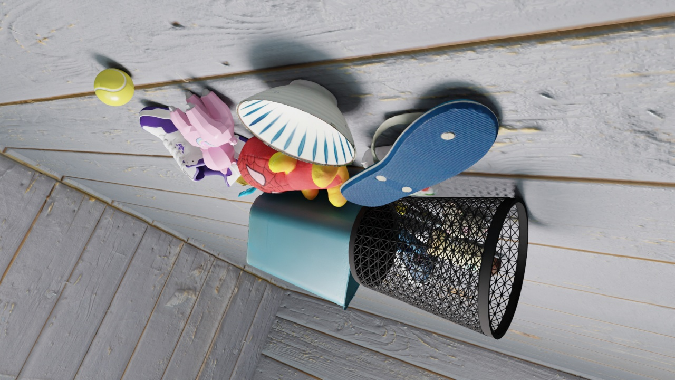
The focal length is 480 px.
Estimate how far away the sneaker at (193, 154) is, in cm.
97.0
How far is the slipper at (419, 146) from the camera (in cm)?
67.0
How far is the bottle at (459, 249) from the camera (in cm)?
105.9
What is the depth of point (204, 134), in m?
0.816
